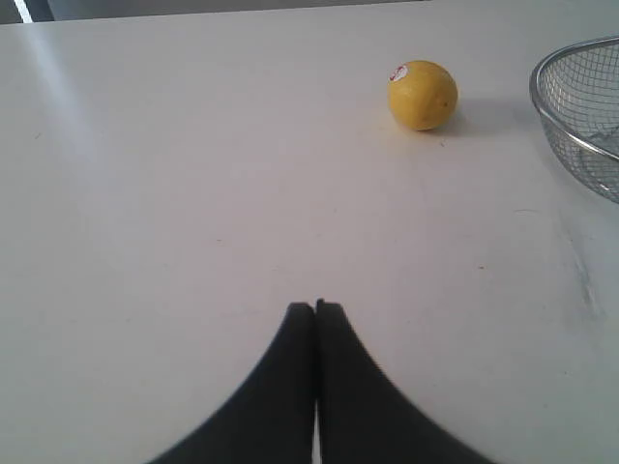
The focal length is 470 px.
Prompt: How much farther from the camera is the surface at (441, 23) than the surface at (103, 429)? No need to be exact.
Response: The surface at (441, 23) is 37 centimetres farther back.

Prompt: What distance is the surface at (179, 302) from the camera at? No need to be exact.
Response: 28 centimetres or so.

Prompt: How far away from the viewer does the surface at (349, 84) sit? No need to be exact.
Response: Around 48 centimetres.

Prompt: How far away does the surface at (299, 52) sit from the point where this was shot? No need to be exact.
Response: Roughly 54 centimetres from the viewpoint.

